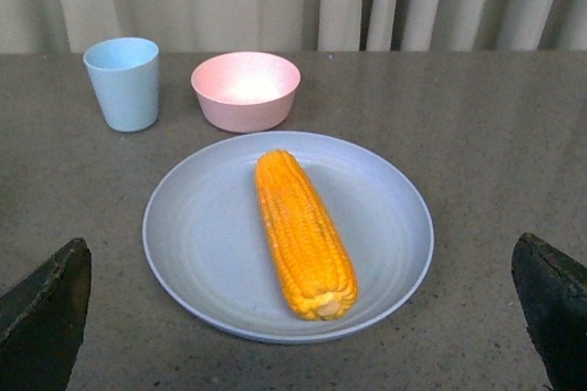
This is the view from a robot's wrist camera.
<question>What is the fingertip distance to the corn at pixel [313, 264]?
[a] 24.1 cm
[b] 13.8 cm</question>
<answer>a</answer>
